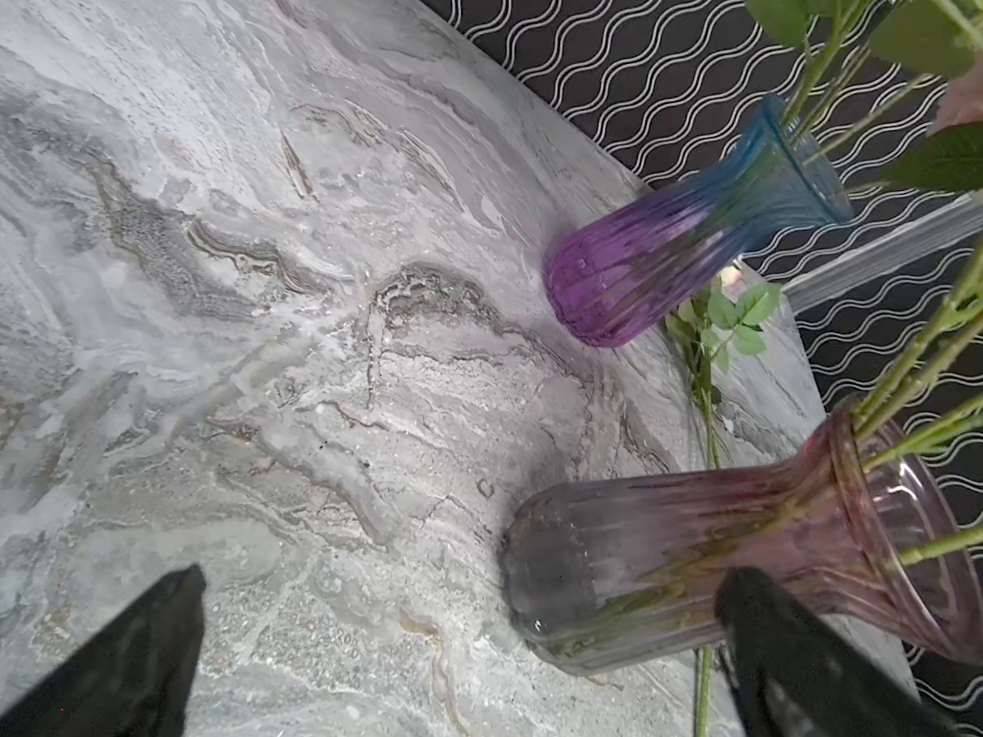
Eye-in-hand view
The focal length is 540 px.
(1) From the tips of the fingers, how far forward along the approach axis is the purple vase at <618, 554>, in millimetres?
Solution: Close to 138 millimetres.
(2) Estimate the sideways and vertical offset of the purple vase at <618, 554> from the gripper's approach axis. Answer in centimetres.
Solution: It's 7.9 centimetres right and 15.4 centimetres down in the gripper's frame.
